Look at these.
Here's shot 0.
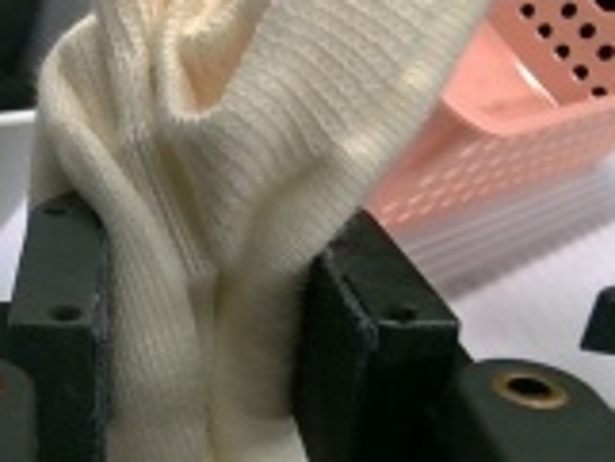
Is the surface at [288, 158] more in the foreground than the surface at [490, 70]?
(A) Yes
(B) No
(A) Yes
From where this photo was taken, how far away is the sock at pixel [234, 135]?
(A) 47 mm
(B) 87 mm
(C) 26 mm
(B) 87 mm
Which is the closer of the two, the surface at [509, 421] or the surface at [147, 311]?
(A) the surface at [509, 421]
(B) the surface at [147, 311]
(A) the surface at [509, 421]
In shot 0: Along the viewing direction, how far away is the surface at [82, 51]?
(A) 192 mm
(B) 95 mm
(B) 95 mm
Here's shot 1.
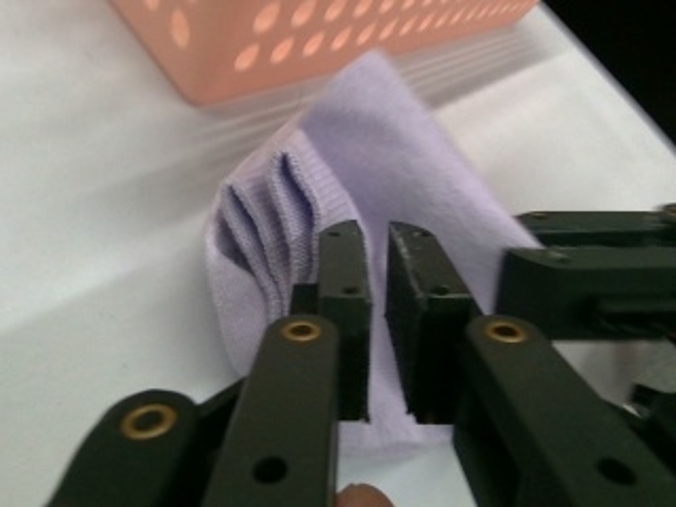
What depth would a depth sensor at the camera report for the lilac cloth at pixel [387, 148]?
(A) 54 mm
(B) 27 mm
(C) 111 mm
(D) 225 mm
(C) 111 mm
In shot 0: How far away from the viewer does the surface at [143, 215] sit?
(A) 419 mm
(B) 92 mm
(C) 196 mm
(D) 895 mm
(B) 92 mm
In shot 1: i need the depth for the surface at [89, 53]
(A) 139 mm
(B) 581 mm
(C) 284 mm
(A) 139 mm
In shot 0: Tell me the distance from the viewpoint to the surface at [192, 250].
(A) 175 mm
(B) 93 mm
(B) 93 mm
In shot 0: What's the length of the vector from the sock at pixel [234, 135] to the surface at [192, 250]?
15 mm
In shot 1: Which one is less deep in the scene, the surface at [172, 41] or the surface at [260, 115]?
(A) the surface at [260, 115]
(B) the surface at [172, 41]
(B) the surface at [172, 41]
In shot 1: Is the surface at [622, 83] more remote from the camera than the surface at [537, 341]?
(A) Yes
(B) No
(A) Yes
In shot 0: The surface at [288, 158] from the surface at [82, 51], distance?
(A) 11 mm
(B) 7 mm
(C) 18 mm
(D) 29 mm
(D) 29 mm
